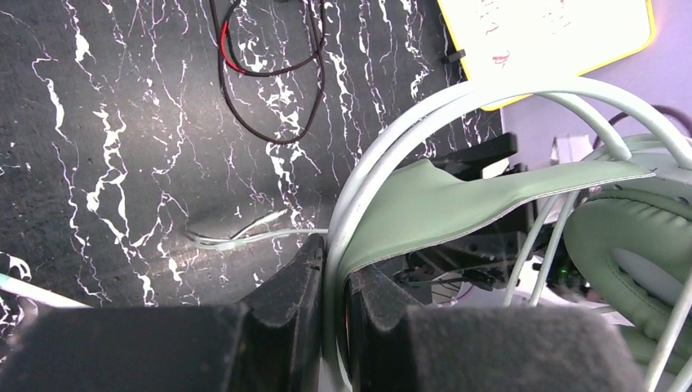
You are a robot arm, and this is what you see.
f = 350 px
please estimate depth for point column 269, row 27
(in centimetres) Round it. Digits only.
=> 48
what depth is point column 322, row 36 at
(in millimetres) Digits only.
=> 518
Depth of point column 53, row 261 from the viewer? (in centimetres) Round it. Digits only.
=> 36
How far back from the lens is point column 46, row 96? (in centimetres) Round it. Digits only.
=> 35
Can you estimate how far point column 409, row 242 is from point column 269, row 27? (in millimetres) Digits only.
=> 459
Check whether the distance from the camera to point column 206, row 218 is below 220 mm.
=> no
